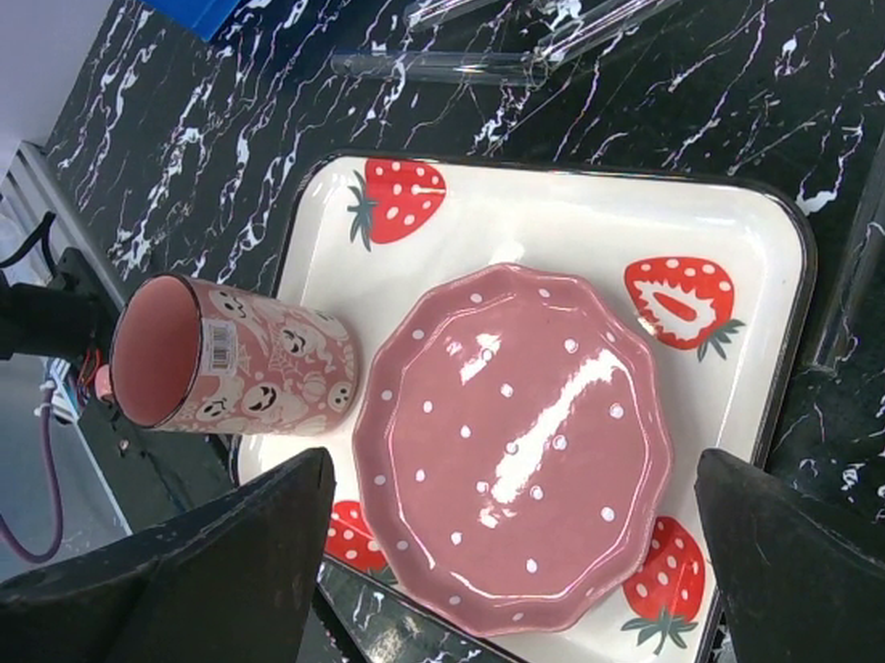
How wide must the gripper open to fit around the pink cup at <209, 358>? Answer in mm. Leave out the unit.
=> 80
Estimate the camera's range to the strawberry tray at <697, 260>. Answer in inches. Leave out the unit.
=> 12.3
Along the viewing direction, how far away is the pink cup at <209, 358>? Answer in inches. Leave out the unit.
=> 12.5
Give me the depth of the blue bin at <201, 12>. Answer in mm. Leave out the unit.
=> 531
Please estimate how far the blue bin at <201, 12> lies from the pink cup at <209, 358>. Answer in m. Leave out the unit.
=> 0.388
